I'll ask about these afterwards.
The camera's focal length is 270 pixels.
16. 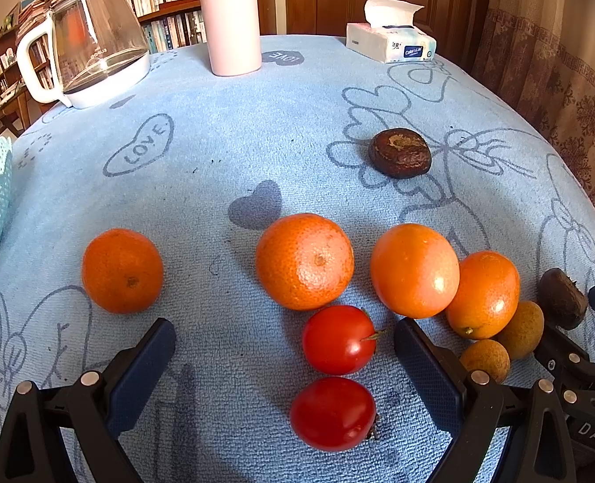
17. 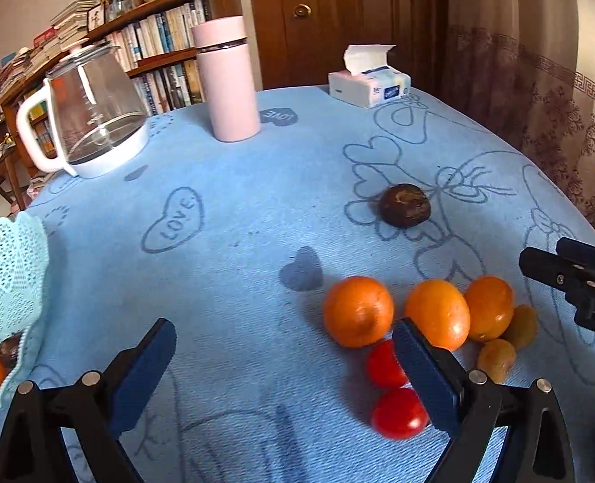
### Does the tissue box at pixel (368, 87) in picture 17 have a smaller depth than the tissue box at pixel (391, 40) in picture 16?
No

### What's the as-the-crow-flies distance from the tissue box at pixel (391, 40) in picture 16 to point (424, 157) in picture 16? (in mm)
267

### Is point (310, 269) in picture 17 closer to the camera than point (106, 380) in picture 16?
No

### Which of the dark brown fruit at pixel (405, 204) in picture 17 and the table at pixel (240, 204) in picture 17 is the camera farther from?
table

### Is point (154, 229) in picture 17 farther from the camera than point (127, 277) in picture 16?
Yes

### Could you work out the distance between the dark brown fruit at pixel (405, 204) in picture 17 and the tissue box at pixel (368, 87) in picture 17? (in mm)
263

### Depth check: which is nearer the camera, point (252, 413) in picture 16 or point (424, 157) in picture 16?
point (252, 413) in picture 16

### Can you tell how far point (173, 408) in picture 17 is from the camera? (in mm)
118

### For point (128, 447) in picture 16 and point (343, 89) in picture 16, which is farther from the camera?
point (343, 89) in picture 16

